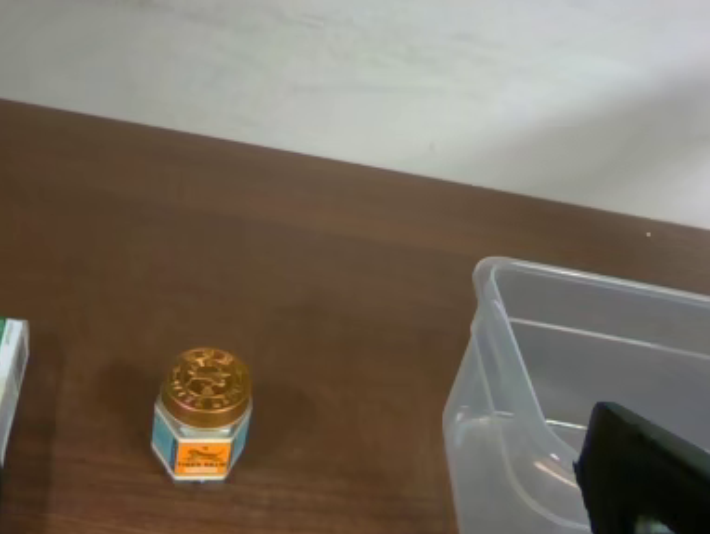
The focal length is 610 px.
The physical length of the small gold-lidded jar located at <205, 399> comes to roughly 5.9 cm.
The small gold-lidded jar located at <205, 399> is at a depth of 25.5 cm.
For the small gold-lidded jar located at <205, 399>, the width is 4.0 cm.
